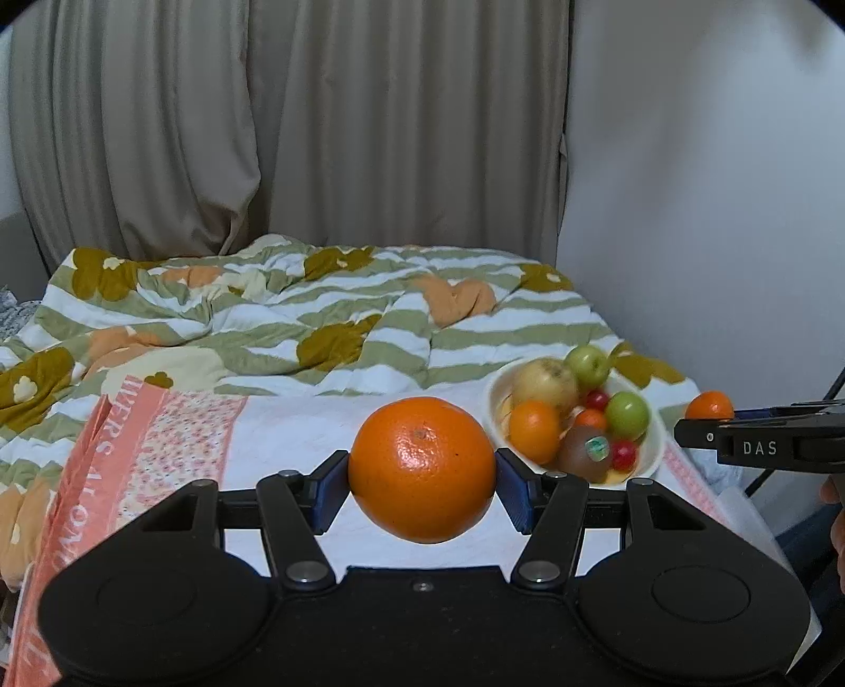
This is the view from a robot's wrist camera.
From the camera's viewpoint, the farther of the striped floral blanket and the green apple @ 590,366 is the striped floral blanket.
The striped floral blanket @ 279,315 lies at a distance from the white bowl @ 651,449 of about 0.80 meters.
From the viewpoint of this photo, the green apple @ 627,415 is 0.36 meters away.
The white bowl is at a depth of 0.35 meters.
